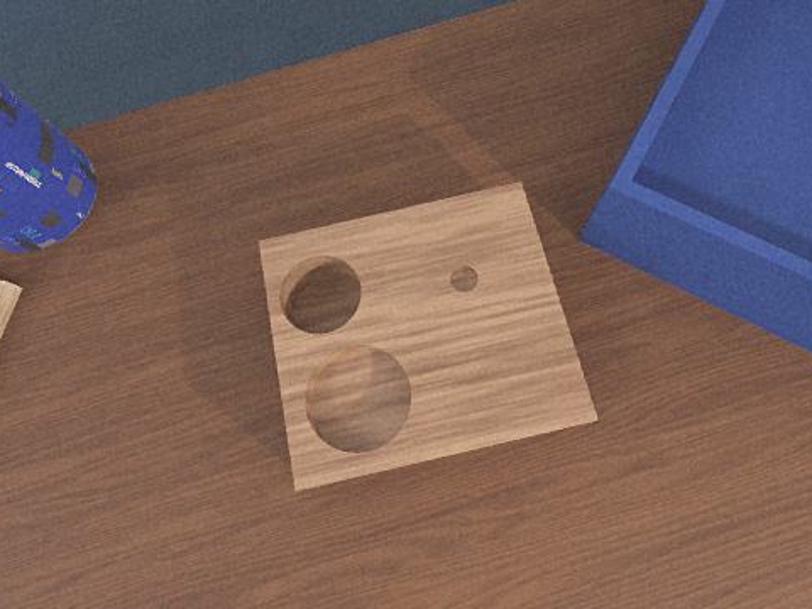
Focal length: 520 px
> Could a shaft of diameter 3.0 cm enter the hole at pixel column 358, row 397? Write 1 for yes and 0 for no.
1
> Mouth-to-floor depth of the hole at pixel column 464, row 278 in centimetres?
0.4 cm.
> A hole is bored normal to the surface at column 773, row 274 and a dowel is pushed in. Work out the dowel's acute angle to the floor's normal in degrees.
90°.
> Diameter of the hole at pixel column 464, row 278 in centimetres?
1.3 cm.
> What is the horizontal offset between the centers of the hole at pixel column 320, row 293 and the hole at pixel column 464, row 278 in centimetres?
6.9 cm.
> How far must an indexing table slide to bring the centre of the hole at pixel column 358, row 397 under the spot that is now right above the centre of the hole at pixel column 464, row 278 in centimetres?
7.4 cm.
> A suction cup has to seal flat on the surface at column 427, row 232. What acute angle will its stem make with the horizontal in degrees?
90°.
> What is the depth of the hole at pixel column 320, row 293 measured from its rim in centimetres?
2.8 cm.
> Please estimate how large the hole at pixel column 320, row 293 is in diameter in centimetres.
4.0 cm.
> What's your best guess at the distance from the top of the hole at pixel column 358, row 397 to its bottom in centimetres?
1.0 cm.
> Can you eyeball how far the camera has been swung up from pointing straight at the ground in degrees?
17°.
